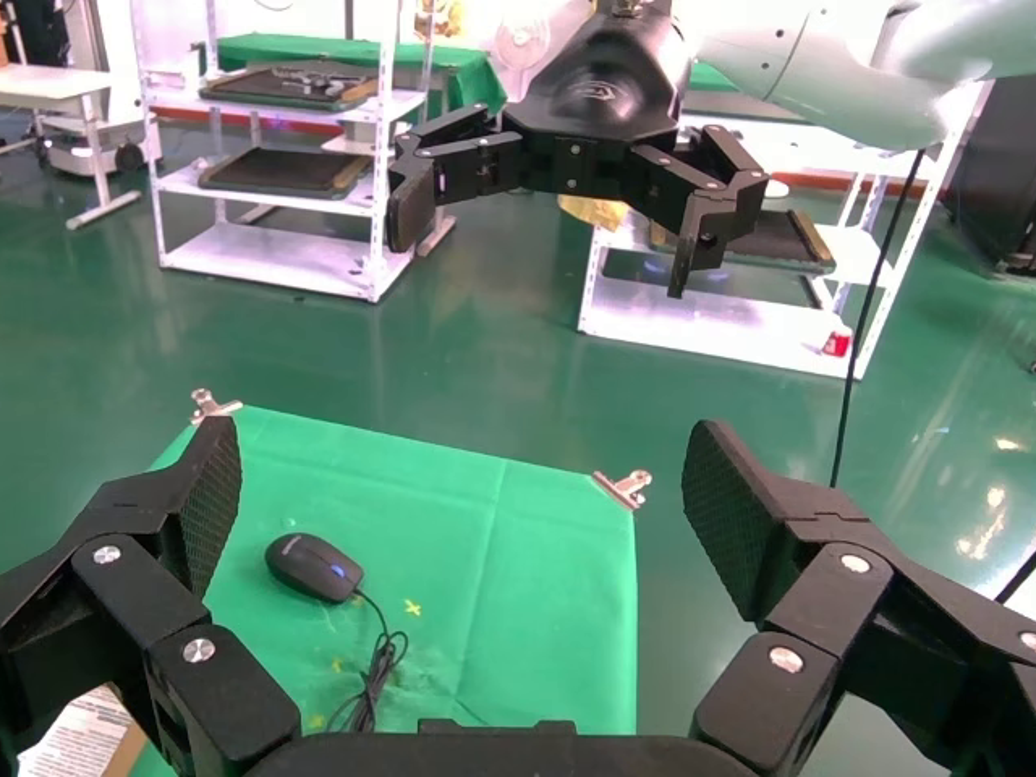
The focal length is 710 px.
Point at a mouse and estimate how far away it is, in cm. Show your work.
Location: (309, 565)
Edge pixels: (301, 591), (325, 541)
Size in the image = sqrt((325 - 301)**2 + (591 - 541)**2) = 55 px
Physical size ~ 5.3 cm
Distance = focal length * physical size / size in the image = 710 * 5.3 / 55 = 68.4 cm
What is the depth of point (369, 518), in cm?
80.3
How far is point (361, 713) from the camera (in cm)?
60.2
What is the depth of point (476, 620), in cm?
69.5
